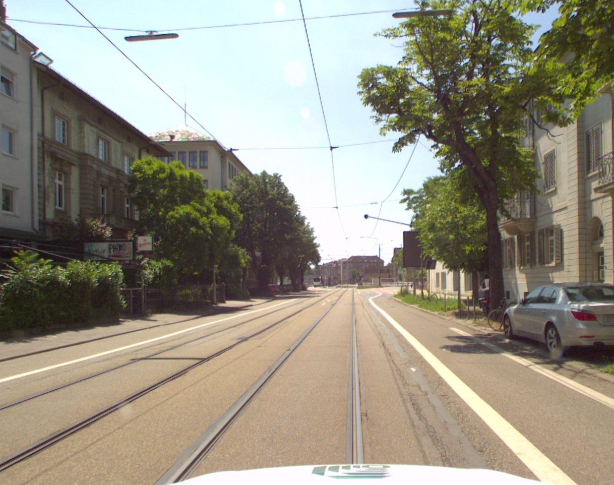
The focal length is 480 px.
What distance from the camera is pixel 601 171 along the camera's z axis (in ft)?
56.1

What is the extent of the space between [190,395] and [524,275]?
21.8 metres

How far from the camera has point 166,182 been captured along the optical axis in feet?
109

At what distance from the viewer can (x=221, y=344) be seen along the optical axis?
12.6 m

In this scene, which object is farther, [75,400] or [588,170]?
[588,170]

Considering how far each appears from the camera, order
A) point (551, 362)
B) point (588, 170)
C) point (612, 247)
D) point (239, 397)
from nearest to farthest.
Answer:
point (239, 397) < point (551, 362) < point (612, 247) < point (588, 170)

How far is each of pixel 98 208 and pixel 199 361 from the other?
26.1m

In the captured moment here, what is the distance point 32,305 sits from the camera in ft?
55.4

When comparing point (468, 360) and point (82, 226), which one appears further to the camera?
point (82, 226)

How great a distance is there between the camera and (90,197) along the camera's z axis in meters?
31.8

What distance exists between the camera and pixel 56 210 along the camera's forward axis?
29.4 metres

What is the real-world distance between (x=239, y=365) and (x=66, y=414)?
11.9ft

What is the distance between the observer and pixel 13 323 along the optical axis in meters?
16.2

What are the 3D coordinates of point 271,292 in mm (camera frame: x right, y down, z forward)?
(-4301, 6558, 62256)

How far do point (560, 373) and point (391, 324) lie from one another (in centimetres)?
1010

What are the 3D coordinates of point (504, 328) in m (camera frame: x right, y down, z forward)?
(5.37, 2.28, 12.47)

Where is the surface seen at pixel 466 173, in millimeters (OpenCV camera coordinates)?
(5684, -2383, 16791)

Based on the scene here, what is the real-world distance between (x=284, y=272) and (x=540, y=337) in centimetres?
6828

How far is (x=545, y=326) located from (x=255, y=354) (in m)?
6.26

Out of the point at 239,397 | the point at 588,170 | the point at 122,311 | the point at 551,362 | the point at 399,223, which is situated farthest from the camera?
the point at 399,223

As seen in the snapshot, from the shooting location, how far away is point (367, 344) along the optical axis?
11.8 m

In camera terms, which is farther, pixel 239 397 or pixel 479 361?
pixel 479 361

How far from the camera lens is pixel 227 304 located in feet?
131
